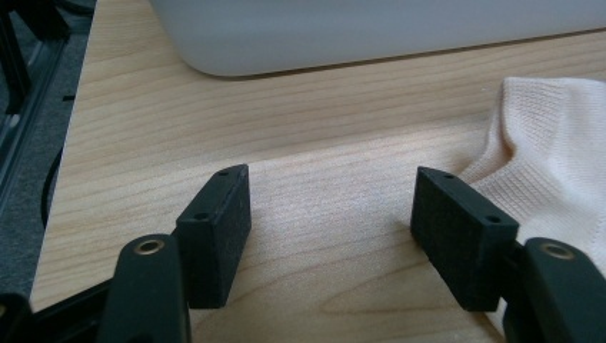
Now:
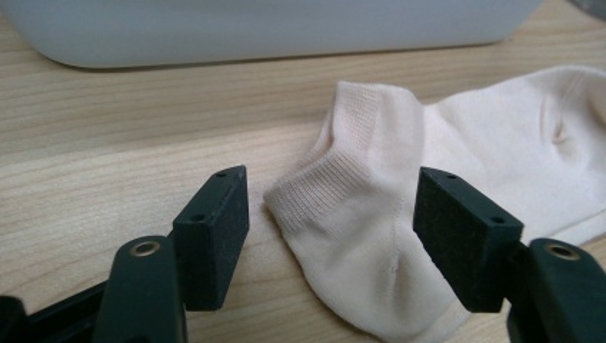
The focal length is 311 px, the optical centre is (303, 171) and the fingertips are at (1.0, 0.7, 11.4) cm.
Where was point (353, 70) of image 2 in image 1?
[498, 64]
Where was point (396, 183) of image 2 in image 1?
[592, 200]
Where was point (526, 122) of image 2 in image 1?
out of view
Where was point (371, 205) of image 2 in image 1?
[560, 226]
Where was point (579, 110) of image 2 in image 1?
out of view
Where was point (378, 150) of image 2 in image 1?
[561, 159]
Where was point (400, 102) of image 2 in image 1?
[595, 98]
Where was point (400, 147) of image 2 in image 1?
[595, 155]
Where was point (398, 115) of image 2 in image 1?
[590, 114]
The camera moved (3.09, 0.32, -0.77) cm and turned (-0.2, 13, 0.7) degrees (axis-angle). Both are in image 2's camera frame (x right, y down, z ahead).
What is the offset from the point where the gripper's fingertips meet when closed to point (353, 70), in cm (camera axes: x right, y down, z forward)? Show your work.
In image 1: (498, 64)
Lens distortion: small
Corrected for the turn = (498, 64) rotated by (0.2, -13, -0.7) degrees = (410, 72)
Parallax in x = 410 - 353 = 57 px
Pixels from centre = 410 - 303 = 107 px
Depth = (focal length × move right - pixels from centre × move ahead) / parallax = (311 × 3.09 - 107 × (-0.77)) / 57 = (960.99 - (-82.39)) / 57 = 1043.38 / 57 = 18.3 cm
Right of the camera = (x - centre x) × depth / focal length = (353 - 303) × 18.3 / 311 = 2.9 cm
Down from the camera = (y - centre y) × depth / focal length = (70 - 171) × 18.3 / 311 = -5.9 cm
Offset = (right, down, depth) - fingertips = (2.9, -5.9, 18.3) - (1.0, 0.7, 11.4) = (1.9, -6.6, 6.9) cm
Between the fingers? no
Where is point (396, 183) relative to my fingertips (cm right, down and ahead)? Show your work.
In image 1: (592, 200)
Lens distortion: small
Corrected for the turn = (592, 200) rotated by (0.2, -13, -0.7) degrees = (482, 192)
Parallax in x = 482 - 396 = 86 px
Pixels from centre = 482 - 303 = 179 px
Depth = (focal length × move right - pixels from centre × move ahead) / parallax = (311 × 3.09 - 179 × (-0.77)) / 86 = (960.99 - (-137.83)) / 86 = 1098.82 / 86 = 12.8 cm
Right of the camera = (x - centre x) × depth / focal length = (396 - 303) × 12.8 / 311 = 3.8 cm
Down from the camera = (y - centre y) × depth / focal length = (183 - 171) × 12.8 / 311 = 0.5 cm
Offset = (right, down, depth) - fingertips = (3.8, 0.5, 12.8) - (1.0, 0.7, 11.4) = (2.8, -0.2, 1.4) cm
Between the fingers? maybe
